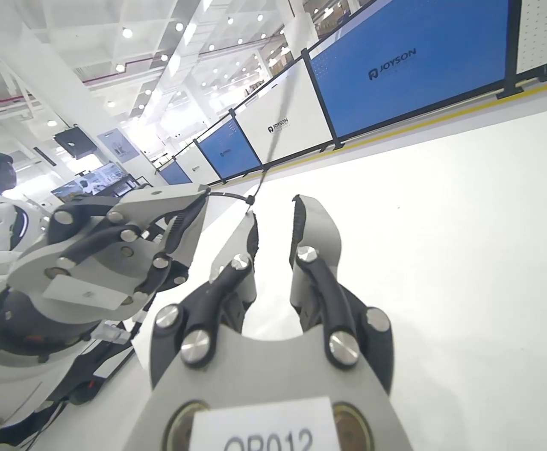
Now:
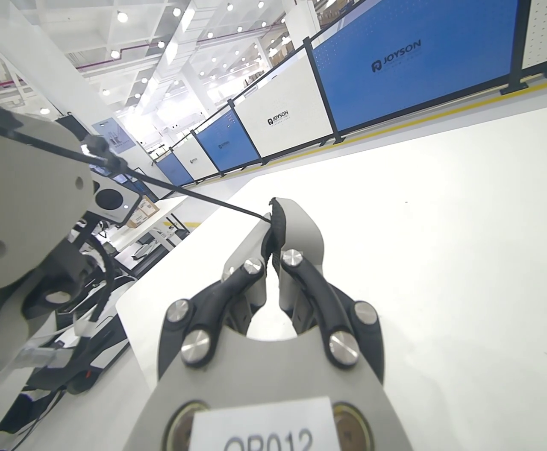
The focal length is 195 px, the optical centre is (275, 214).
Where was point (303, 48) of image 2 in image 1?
[302, 59]
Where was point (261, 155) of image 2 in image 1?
[262, 162]
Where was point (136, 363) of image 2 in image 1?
[140, 370]
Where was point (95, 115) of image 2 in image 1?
[100, 127]
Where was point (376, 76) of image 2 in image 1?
[373, 84]
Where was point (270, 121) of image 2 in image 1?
[270, 129]
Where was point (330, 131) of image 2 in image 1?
[330, 138]
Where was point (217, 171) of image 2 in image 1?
[219, 178]
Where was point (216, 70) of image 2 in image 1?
[217, 80]
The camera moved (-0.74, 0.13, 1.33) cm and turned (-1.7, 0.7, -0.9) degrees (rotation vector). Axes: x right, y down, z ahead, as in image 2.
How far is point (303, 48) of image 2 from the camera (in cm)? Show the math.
Match in image 1: (302, 59)
Lens distortion: small
With the camera's turn undone = (302, 59) rotated by (1.7, -0.7, 0.9) degrees = (303, 50)
Shift in y = 50 − 48 = 2 px, too small to triangulate
Depth by eye ≈ 192.0 cm
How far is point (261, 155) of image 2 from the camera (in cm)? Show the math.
Match in image 1: (262, 162)
Lens distortion: small
With the camera's turn undone = (262, 162) rotated by (1.7, -0.7, 0.9) degrees = (260, 155)
Shift in x = 260 − 261 = -1 px, too small to triangulate
Depth by eye ≈ 308.7 cm
